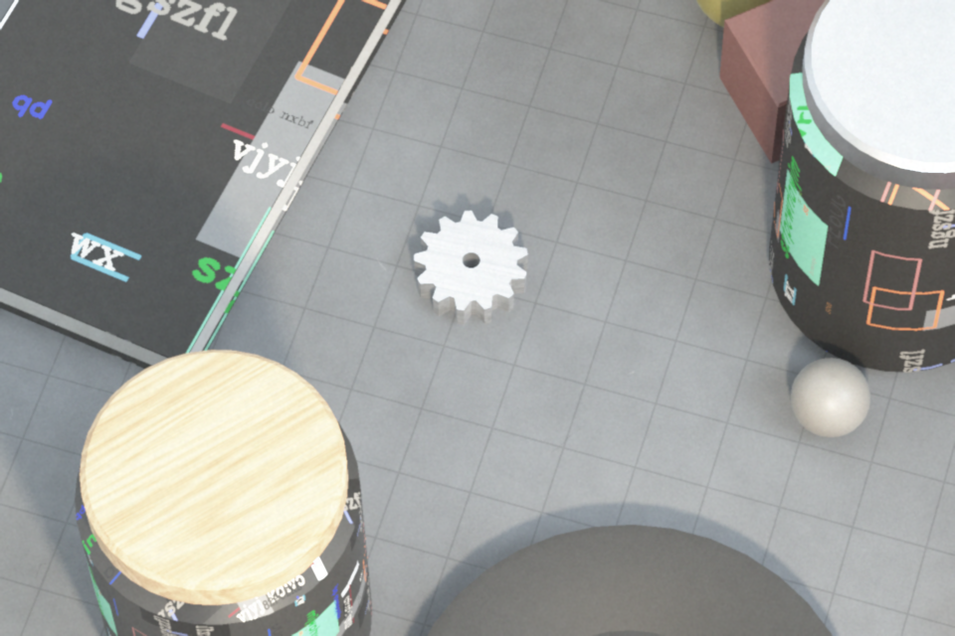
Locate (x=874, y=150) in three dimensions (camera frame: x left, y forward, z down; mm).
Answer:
(-125, 1125, -53)

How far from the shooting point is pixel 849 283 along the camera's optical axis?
3.914 feet

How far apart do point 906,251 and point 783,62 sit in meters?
0.12

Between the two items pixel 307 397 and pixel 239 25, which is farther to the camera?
pixel 239 25

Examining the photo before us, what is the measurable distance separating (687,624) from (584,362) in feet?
0.35

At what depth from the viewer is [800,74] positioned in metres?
1.16

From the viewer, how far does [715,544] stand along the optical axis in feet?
3.92

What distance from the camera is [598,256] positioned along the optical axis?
49.87 inches

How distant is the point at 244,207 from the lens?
125.7cm

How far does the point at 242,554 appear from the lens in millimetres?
1081

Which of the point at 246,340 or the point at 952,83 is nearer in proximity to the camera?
the point at 952,83

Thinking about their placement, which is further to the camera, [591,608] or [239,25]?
[239,25]

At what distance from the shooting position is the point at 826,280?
3.942 ft

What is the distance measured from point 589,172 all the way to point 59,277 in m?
0.19

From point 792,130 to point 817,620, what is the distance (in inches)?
6.43

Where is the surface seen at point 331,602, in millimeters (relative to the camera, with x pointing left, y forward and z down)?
(46, 1119, 89)

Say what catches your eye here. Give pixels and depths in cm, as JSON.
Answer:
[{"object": "gear", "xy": [465, 282], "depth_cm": 125.0}]

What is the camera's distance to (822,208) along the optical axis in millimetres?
1166
